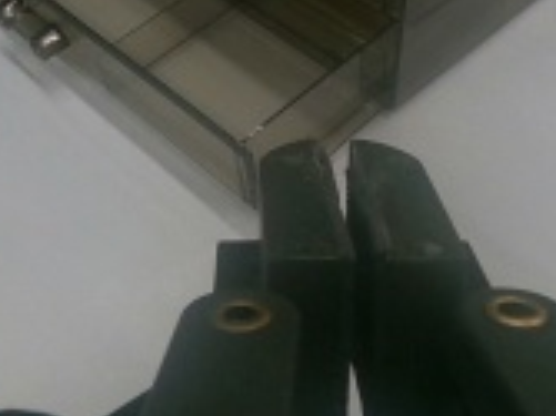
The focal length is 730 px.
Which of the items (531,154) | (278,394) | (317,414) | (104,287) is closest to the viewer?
(278,394)

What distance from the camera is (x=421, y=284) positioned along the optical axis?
79 millimetres

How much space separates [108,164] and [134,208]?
0.021 m

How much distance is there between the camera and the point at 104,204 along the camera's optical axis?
9.16 inches

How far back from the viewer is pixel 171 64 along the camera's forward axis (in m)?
0.267

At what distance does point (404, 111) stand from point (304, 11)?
0.056 m

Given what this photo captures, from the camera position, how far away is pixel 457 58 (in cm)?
25.9

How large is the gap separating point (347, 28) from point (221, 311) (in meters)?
0.197

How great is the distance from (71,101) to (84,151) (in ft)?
0.085

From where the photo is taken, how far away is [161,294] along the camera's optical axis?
21.2 centimetres

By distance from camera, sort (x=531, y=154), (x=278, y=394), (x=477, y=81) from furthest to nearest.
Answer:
(x=477, y=81)
(x=531, y=154)
(x=278, y=394)

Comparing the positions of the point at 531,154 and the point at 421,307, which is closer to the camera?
the point at 421,307

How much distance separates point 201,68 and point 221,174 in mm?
55

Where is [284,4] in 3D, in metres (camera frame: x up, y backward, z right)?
(0.077, -0.275, 0.002)

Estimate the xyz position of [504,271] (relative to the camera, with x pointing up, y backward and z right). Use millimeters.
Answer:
(-18, -211, 66)

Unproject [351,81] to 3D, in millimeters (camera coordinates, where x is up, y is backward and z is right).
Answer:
(40, -228, 23)

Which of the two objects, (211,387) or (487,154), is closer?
(211,387)

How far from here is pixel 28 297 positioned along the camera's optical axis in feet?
0.699

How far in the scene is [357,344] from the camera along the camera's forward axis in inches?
3.42

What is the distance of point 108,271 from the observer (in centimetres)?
21.8

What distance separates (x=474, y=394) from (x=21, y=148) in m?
0.214

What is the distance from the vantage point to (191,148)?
0.234 metres

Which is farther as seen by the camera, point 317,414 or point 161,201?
point 161,201
